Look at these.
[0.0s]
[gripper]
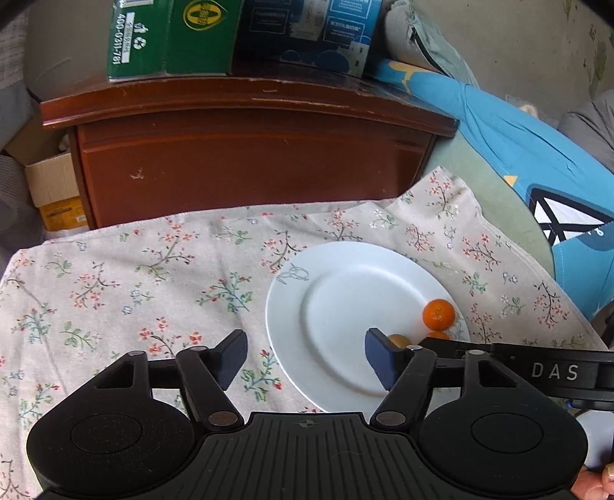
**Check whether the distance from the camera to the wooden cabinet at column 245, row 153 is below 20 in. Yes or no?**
yes

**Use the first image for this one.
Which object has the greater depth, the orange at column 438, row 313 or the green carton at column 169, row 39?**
the orange

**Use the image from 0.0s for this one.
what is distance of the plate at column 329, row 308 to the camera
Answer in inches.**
Close to 10.3 in.

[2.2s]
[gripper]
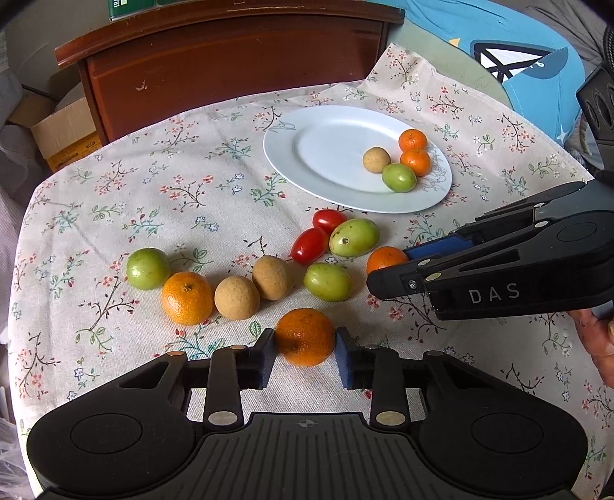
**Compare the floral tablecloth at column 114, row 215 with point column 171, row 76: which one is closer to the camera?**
I'd say the floral tablecloth at column 114, row 215.

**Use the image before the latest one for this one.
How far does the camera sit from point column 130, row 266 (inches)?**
That's 9.7 in.

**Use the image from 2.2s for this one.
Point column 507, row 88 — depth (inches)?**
Point column 507, row 88 sits about 9.5 in away.

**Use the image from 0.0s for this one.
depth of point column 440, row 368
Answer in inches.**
Around 3.3 in.

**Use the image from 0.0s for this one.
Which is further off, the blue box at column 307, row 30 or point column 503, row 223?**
The blue box at column 307, row 30 sits farther back.

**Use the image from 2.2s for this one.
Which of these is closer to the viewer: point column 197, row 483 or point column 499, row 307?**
Point column 197, row 483 is closest.

